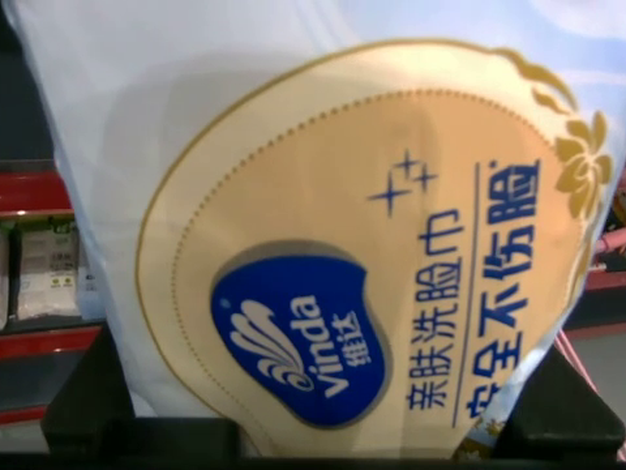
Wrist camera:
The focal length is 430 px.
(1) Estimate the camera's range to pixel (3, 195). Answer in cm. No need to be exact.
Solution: 32 centimeters.
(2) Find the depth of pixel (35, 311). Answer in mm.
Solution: 607 millimeters.
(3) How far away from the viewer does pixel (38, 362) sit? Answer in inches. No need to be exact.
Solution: 34 inches.
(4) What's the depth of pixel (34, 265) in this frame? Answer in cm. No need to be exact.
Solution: 63 centimeters.
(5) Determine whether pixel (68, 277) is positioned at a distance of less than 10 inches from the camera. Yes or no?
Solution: No.
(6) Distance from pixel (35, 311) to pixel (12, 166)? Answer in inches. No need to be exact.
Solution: 15 inches.
